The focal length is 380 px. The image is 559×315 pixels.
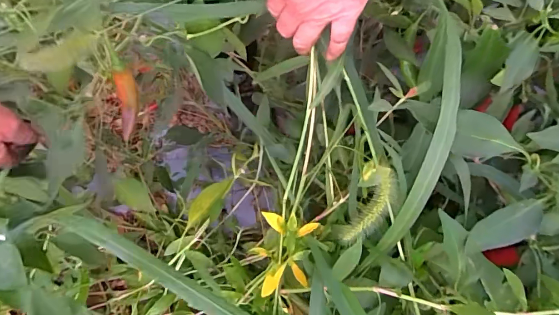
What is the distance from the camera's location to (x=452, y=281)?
1.057ft

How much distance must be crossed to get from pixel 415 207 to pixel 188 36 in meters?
0.280

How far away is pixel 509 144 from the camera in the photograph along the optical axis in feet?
0.980

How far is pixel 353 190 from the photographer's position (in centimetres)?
38.5

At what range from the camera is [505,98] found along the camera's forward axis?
38.6 cm

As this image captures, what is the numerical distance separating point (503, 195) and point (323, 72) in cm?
21.9

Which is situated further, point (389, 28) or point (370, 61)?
point (370, 61)

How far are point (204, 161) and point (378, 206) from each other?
0.528 m

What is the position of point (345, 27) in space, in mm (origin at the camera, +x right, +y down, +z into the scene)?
(56, -110, 321)

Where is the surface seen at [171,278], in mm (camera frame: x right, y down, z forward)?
(-59, 67, 209)

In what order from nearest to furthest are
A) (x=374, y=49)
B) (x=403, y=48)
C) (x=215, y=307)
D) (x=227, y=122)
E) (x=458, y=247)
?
(x=215, y=307) < (x=458, y=247) < (x=403, y=48) < (x=374, y=49) < (x=227, y=122)

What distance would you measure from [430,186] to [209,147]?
55.2 centimetres

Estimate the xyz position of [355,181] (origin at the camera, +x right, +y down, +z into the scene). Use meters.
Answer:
(0.078, 0.024, 0.386)

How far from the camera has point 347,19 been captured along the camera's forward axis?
31.7 cm

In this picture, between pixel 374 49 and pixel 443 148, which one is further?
pixel 374 49

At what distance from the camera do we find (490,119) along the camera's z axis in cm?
30.1

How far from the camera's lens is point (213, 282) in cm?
51.6

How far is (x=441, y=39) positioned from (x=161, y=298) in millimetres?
484

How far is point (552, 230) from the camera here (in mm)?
300

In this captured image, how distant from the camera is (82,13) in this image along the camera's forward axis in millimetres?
343

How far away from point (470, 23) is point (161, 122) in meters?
0.449

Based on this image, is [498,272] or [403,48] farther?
[403,48]

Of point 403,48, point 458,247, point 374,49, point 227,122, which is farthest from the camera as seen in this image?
point 227,122
